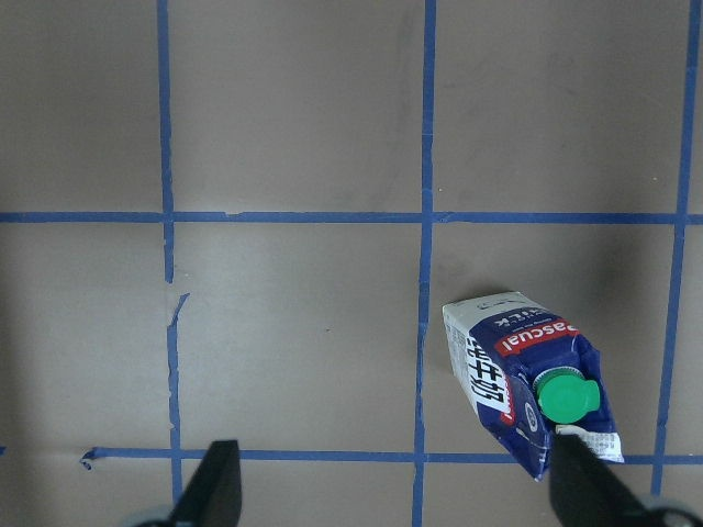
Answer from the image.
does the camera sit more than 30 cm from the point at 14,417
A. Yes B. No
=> A
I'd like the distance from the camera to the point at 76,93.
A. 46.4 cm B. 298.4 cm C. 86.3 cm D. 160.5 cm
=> A
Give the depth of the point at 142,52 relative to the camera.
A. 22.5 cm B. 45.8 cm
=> B
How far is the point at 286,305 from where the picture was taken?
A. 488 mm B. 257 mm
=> A
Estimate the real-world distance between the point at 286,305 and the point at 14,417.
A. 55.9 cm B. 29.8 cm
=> B
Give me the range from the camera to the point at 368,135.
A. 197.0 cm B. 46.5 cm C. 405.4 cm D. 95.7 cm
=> B
